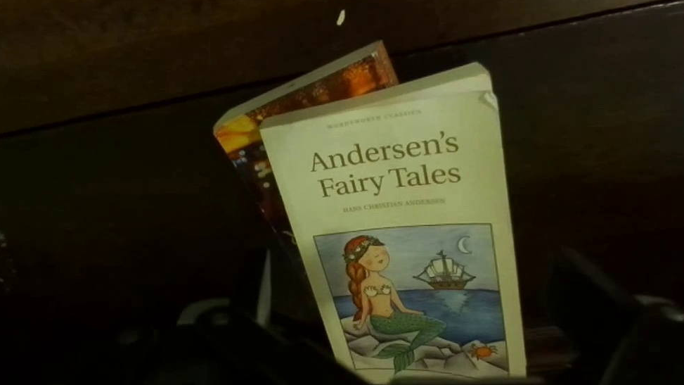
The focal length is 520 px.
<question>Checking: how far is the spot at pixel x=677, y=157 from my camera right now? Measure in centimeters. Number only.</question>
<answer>33.7</answer>
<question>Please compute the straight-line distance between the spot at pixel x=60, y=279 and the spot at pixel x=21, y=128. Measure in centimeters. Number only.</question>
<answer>12.3</answer>
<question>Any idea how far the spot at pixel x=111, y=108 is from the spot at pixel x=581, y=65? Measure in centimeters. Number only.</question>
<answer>29.2</answer>
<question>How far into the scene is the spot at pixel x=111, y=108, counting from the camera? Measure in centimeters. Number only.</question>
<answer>33.2</answer>
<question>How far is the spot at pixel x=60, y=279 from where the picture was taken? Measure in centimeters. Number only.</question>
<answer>39.2</answer>
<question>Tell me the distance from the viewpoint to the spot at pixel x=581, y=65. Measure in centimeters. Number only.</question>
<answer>31.3</answer>
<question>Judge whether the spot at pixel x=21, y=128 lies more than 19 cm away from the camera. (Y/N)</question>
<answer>Y</answer>
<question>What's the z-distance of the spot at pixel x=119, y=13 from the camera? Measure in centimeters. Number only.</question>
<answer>31.1</answer>
